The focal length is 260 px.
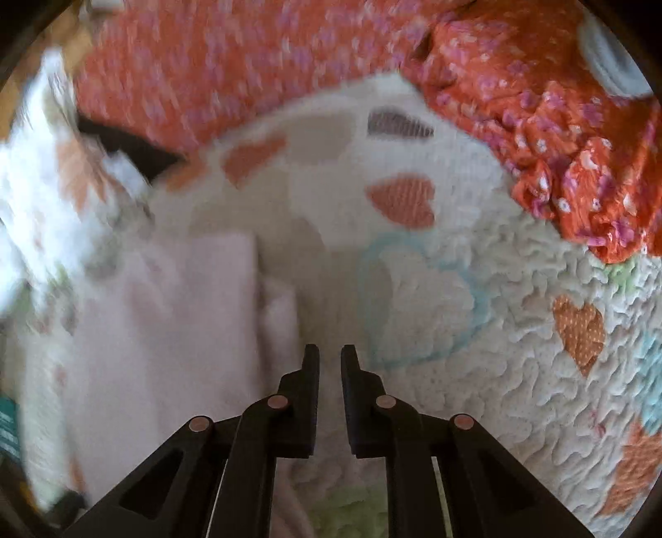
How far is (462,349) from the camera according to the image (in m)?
0.128

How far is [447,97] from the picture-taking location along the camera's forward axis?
0.226 meters

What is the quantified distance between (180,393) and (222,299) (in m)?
0.068

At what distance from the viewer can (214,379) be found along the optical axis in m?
0.123

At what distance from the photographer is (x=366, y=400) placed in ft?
0.265

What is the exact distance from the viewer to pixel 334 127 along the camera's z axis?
0.253m

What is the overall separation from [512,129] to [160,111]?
0.470 meters

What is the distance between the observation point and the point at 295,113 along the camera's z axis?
0.982ft

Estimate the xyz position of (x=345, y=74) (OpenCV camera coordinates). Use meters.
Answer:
(0.024, -0.311, 0.318)

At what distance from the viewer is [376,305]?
15.5 centimetres

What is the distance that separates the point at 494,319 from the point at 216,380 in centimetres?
16.8

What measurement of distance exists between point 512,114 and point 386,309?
24.2 cm

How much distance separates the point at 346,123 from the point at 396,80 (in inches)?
6.61

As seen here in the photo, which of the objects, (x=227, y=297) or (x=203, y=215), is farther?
(x=203, y=215)

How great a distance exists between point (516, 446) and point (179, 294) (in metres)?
0.241

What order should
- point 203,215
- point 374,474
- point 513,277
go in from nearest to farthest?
point 374,474 → point 513,277 → point 203,215

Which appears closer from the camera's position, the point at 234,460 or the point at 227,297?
the point at 234,460

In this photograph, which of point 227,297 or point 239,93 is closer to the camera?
point 227,297

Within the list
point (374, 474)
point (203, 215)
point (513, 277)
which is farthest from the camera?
point (203, 215)

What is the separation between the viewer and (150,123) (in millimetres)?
283

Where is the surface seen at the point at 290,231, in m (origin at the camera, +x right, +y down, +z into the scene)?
(-0.031, -0.029, 0.195)

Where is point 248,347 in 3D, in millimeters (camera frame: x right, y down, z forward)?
(-47, 44, 135)

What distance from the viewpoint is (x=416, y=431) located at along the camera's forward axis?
0.060 m
